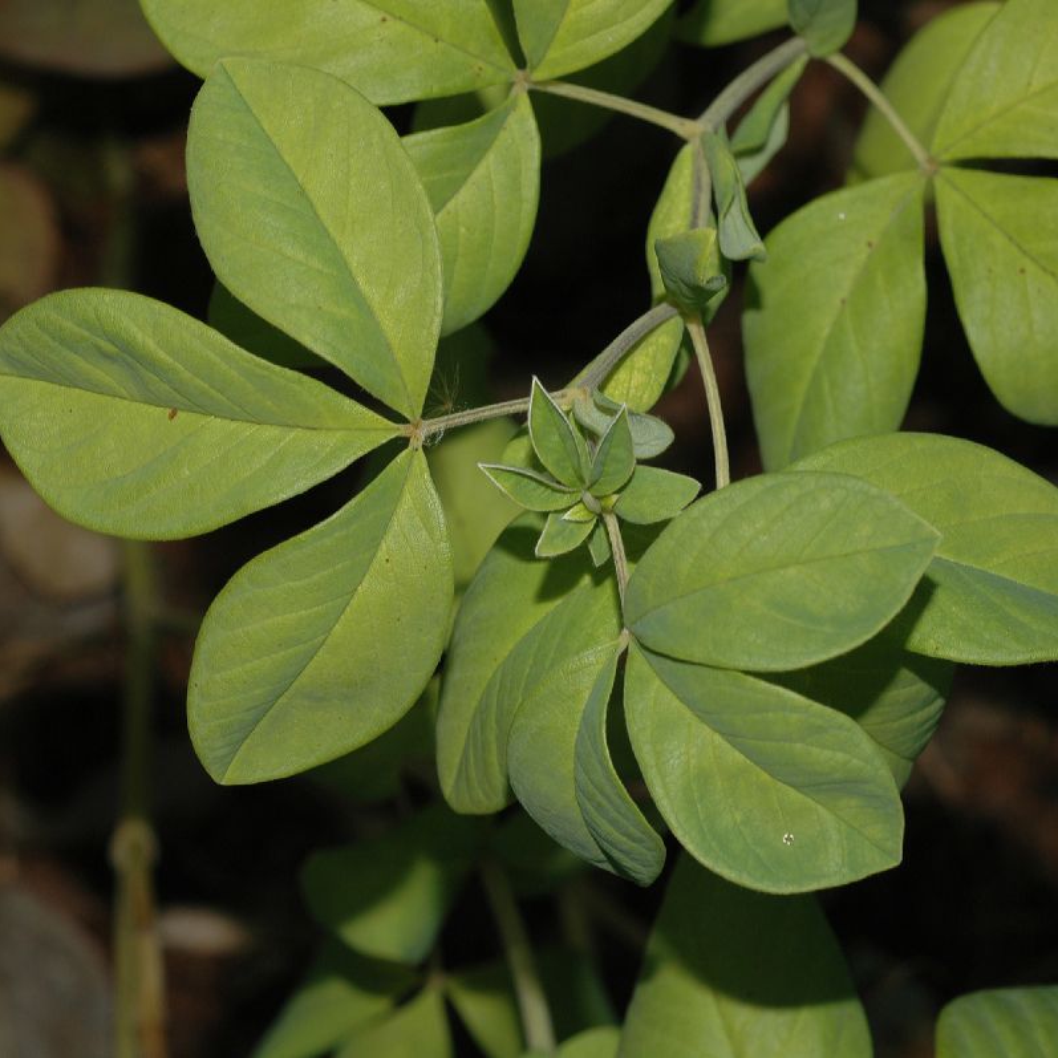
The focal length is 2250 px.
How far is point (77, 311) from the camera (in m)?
0.270
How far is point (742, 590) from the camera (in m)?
0.252
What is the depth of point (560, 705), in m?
0.268
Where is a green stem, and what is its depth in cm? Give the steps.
Pixel: (621, 108)
Endpoints: (530, 81), (704, 129)
Size in pixels = sqrt((704 - 530)^2 + (129 - 81)^2) = 180 px
True size ≈ 2.4 cm
Distance from the camera = focal length * true size / size in pixels = 2250 * 2.4 / 180 = 30.0 cm
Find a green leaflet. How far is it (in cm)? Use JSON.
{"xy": [158, 418], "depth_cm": 27.6}
